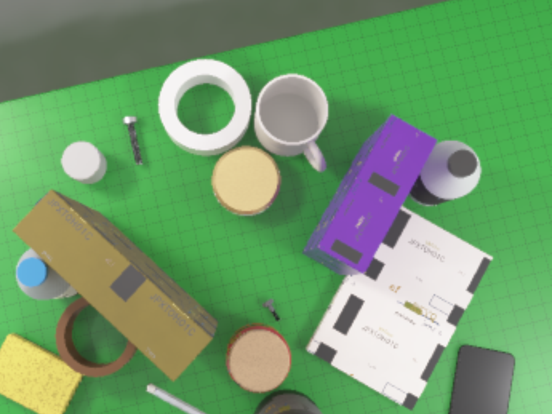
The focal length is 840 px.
**depth of the mug at pixel (292, 117)
[cm] Round it.**
107

**Tell which is farther away: the phone at pixel (479, 408) or the point at (277, 410).**
phone at pixel (479, 408)

**What's the range from the camera to the point at (10, 346)? [cm] Round it.**
101

